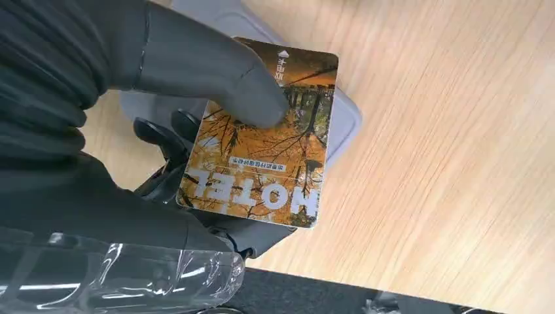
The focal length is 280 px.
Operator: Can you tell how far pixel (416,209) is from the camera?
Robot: Judging by eye, pixel (416,209) is 25.0 cm from the camera.
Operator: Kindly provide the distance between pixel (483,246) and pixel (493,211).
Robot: From pixel (483,246) to pixel (493,211) it is 4.0 cm.
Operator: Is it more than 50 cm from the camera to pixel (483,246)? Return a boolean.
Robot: false
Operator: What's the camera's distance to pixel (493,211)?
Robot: The picture puts pixel (493,211) at a depth of 27.2 cm.
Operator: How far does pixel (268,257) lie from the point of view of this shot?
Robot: The picture puts pixel (268,257) at a depth of 23.4 cm.
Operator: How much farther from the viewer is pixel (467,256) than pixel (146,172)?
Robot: Taking pixel (146,172) as the reference, pixel (467,256) is farther away by 9.1 cm.
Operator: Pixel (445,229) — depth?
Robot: The depth of pixel (445,229) is 26.6 cm.
